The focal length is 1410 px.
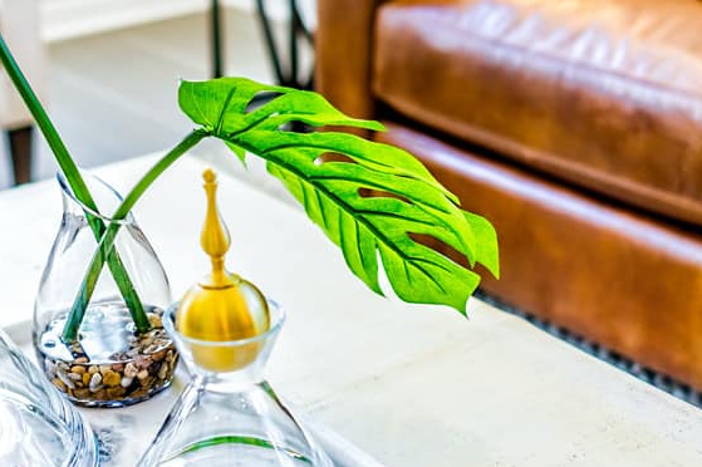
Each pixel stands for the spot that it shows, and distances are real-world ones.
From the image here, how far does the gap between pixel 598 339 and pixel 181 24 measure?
1.89 meters

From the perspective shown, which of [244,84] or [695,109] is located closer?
[244,84]

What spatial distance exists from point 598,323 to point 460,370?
713mm

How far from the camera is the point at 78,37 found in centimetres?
324

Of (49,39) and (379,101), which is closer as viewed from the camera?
(379,101)

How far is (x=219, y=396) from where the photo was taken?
30.9 inches

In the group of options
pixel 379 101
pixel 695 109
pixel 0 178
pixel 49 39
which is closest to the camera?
pixel 695 109

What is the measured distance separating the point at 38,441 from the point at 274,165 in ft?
0.71

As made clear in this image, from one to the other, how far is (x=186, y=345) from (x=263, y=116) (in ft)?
0.56

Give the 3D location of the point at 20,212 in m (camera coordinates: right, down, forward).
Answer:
(-0.31, -0.02, 1.28)

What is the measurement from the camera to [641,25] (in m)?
1.64

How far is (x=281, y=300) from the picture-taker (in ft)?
3.61

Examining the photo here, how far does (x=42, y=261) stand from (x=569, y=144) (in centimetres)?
71

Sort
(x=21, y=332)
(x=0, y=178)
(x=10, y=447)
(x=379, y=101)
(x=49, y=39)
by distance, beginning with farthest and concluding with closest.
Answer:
(x=49, y=39)
(x=0, y=178)
(x=379, y=101)
(x=21, y=332)
(x=10, y=447)

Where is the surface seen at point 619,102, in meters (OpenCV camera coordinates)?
(0.30, -0.15, 1.59)

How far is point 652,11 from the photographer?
5.50 ft

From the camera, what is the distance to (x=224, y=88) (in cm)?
85

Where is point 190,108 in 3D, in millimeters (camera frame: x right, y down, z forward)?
(-99, -77, 863)

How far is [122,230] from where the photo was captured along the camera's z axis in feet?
2.95

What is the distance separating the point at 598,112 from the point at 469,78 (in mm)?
209

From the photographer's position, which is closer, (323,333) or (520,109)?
(323,333)

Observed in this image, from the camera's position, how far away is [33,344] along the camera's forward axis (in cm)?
98

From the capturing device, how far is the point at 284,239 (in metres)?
1.21
